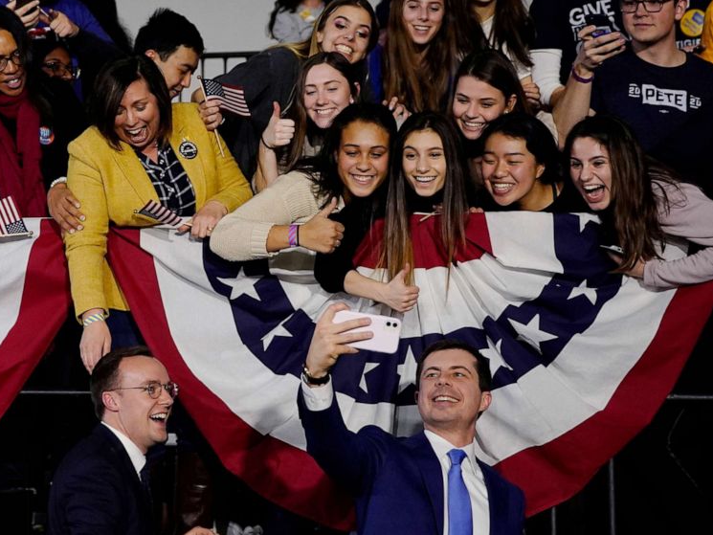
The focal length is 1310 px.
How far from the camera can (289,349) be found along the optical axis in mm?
5052

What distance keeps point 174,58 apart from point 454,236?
1.72 metres

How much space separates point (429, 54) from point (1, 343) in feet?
7.39

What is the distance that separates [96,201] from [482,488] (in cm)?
187

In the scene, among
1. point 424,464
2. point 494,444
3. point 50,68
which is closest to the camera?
point 424,464

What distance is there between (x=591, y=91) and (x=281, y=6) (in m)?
2.50

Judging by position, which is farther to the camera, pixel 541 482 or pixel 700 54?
pixel 700 54

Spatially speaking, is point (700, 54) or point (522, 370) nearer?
point (522, 370)

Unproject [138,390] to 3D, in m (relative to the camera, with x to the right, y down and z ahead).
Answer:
(-0.72, 0.41, 4.32)

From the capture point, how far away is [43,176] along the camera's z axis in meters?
5.48

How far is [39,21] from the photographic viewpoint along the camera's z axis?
5976 mm

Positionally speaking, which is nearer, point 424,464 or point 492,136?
point 424,464

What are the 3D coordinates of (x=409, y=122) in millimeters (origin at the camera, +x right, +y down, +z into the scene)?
(203, -561, 5069)

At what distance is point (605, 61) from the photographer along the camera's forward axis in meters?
5.65

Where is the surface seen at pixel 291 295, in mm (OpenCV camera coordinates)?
(-251, 107, 5052)

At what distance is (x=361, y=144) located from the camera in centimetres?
505

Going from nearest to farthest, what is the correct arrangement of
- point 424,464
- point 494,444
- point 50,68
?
point 424,464 < point 494,444 < point 50,68

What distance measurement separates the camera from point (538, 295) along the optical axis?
4.92 metres

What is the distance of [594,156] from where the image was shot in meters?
4.85

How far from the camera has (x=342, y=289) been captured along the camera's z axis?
4.88 meters

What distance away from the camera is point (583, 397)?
16.2 feet

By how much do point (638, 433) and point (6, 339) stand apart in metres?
2.48

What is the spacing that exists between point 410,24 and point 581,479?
2188 mm
